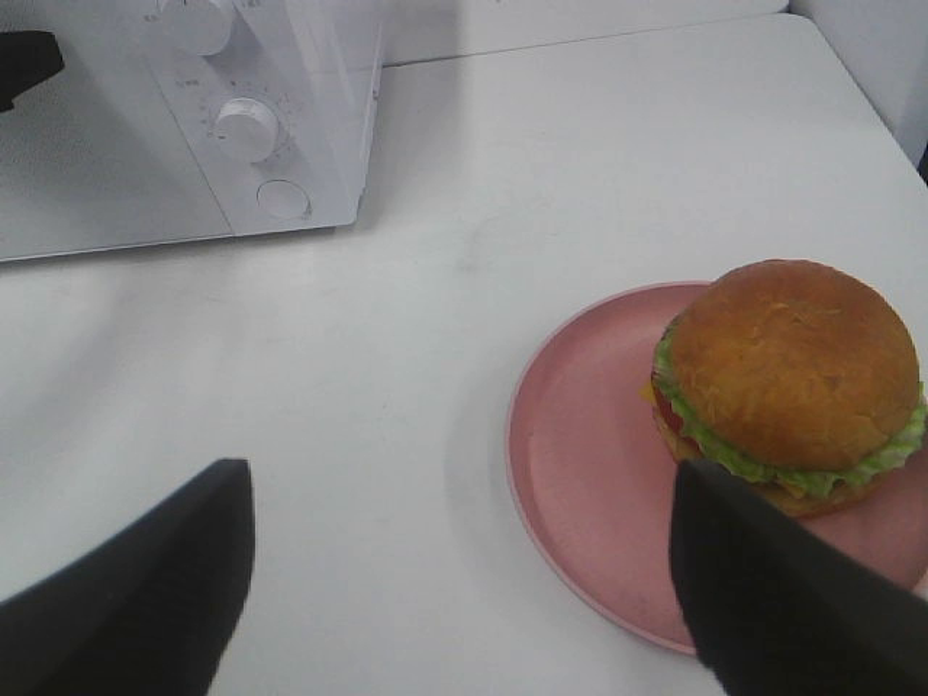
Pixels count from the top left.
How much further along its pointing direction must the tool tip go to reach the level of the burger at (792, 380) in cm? Roughly 17.0 cm.
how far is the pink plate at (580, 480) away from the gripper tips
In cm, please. 27.4 cm away.
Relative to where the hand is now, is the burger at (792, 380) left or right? Right for the burger at (792, 380).
